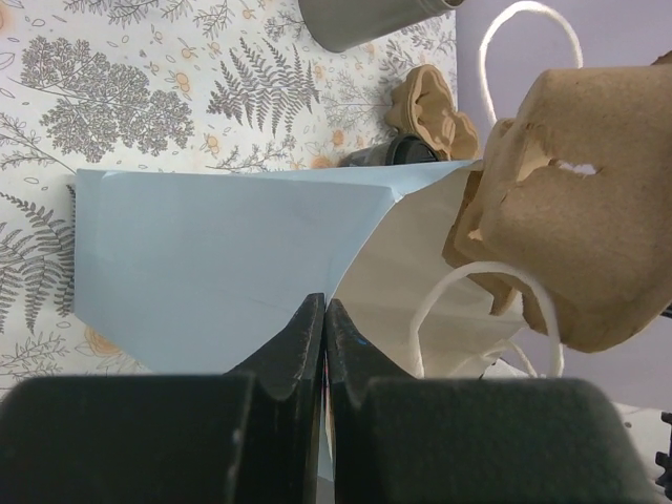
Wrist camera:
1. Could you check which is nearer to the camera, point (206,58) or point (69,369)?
point (69,369)
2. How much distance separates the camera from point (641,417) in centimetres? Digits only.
44.9
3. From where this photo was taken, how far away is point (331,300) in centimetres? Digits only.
13.5
